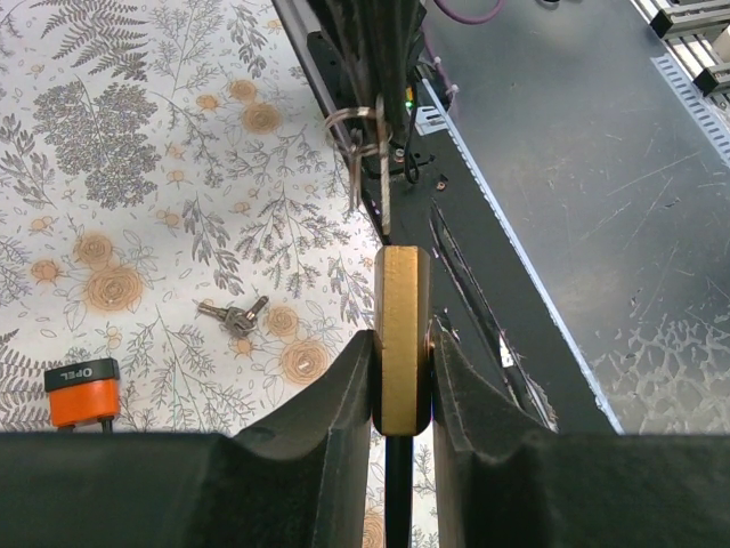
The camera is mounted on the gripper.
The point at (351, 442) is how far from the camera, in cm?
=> 8.0 centimeters
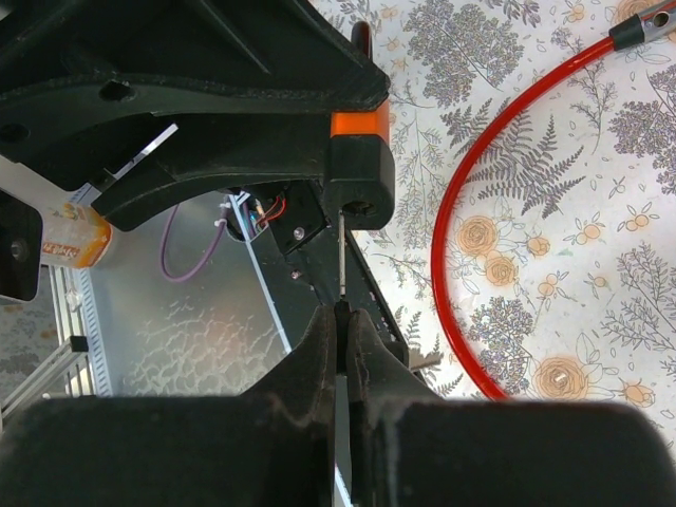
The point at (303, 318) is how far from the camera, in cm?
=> 52.5 centimeters
